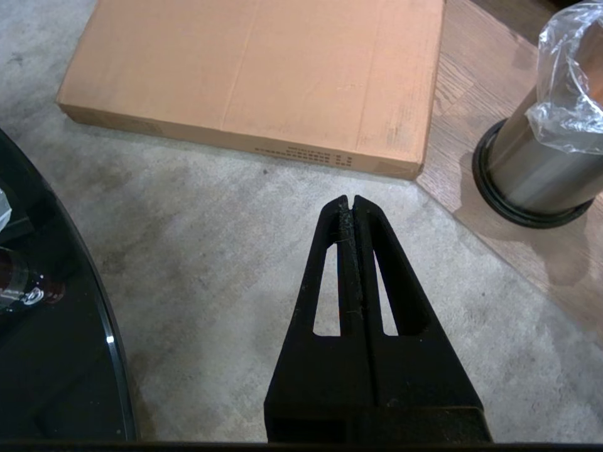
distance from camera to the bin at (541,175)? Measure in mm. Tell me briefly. The bin at (541,175) sits 632 mm from the camera.
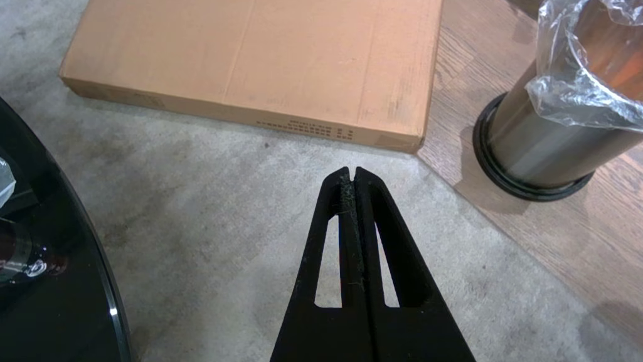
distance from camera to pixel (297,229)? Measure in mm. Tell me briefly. Pixel (297,229) sits 751 mm from the camera.
